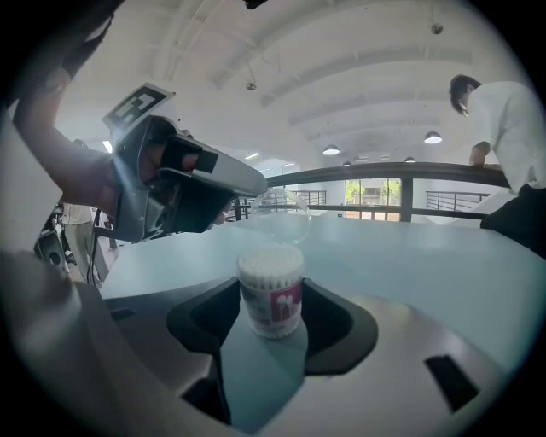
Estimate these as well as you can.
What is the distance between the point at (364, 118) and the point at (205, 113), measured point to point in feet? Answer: about 16 feet
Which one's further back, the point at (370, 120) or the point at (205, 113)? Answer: the point at (370, 120)
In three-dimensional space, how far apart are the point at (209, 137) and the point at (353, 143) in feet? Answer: about 18 feet
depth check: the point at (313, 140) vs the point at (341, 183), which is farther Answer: the point at (341, 183)
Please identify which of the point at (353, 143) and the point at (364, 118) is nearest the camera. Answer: the point at (364, 118)
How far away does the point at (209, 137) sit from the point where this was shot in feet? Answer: about 10 feet
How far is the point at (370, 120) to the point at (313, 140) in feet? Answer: about 8 feet
